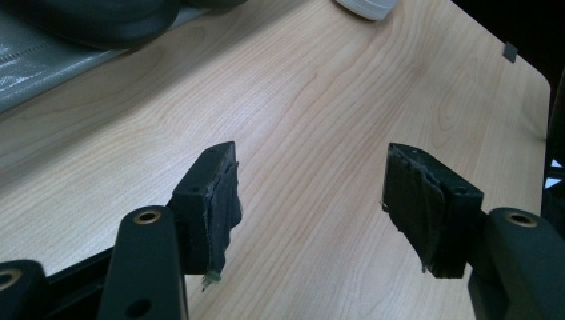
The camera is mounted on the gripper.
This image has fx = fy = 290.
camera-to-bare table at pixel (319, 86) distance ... 26 cm
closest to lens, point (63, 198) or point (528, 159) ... point (63, 198)
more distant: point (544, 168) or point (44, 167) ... point (544, 168)
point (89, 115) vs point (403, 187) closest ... point (403, 187)
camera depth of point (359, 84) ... 28 cm
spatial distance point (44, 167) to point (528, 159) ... 44 cm
